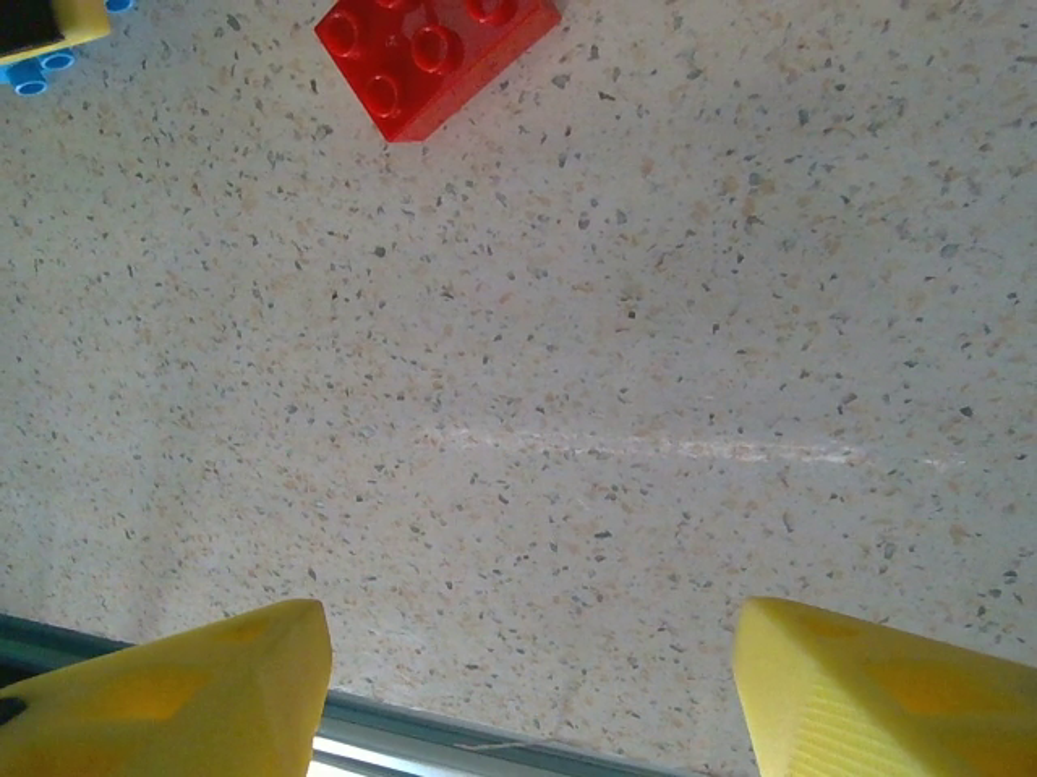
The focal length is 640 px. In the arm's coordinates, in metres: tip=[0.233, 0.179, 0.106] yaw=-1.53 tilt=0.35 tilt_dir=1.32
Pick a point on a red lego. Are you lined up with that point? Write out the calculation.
Red lego: pixel (415, 57)
Spot straight below the gripper: (642, 401)
Error right in the image ≈ -0.051 m
Error up in the image ≈ 0.086 m
Image right, in the arm's axes = (cos(yaw), sin(yaw)) = (cos(-1.53), sin(-1.53)) = (0.041, -0.999)
Image up, in the arm's axes = (-sin(yaw), cos(yaw)) = (0.999, 0.041)
Move = error right · image right + error up · image up = -0.051 · (0.041, -0.999) + 0.086 · (0.999, 0.041) = (0.084, 0.054) m
New position = tip + move = (0.233, 0.179) + (0.084, 0.054) = (0.317, 0.233) m
Length of the move = √(0.084² + 0.054²) = 0.100 m
Lined up (within 0.02 m)? 0.100 ≥ 0.02, so no
